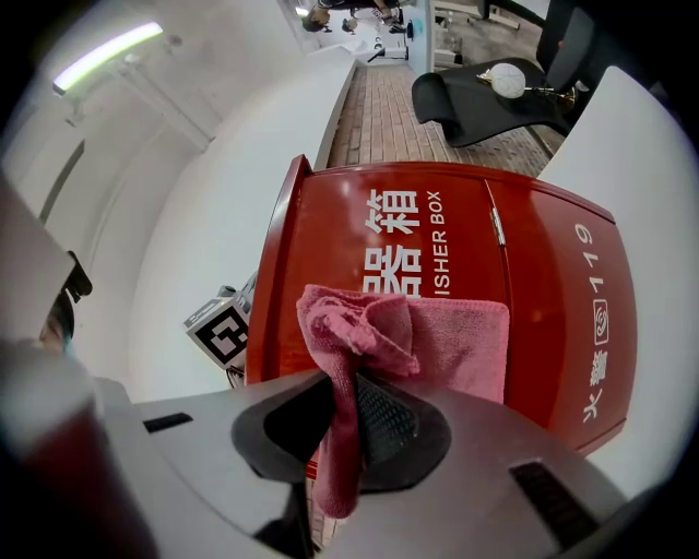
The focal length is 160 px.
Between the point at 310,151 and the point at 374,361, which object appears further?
the point at 310,151

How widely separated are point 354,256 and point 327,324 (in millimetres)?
60

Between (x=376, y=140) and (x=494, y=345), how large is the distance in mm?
1017

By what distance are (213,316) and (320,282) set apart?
0.425 feet

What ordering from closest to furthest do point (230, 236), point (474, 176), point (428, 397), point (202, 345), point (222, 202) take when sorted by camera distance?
point (428, 397) < point (474, 176) < point (202, 345) < point (230, 236) < point (222, 202)

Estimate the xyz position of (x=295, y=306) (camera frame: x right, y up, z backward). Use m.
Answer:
(-0.041, -0.015, -0.133)

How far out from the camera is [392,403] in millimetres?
65

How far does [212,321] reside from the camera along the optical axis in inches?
5.89

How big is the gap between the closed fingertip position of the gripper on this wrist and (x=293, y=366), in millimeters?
41

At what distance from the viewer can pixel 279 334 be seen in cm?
13.2

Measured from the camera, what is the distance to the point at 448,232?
0.386ft

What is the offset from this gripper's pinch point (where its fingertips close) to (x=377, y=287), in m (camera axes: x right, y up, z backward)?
(0.031, 0.053, -0.014)

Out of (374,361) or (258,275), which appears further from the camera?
(258,275)

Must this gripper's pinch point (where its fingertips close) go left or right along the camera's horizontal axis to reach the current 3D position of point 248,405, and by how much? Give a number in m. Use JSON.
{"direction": "left", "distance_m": 0.034}

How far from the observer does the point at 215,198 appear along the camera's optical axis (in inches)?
27.36

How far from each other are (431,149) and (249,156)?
97.4 cm

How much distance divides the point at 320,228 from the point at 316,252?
2.4 centimetres

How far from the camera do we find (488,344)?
102 mm

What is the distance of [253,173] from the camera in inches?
25.35

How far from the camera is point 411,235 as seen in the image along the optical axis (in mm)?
123

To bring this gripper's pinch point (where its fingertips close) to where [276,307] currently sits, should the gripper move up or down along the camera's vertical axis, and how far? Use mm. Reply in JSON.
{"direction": "up", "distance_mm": 37}

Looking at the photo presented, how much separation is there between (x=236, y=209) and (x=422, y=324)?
81.9 centimetres

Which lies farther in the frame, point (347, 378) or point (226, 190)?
point (226, 190)

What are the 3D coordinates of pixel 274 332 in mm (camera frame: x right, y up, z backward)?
(-60, -38, -132)

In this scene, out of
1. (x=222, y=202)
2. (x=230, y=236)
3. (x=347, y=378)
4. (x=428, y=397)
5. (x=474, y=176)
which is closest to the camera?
(x=428, y=397)

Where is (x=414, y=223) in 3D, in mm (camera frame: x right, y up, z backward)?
(57, 54, -125)

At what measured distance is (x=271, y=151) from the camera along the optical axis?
65.8cm
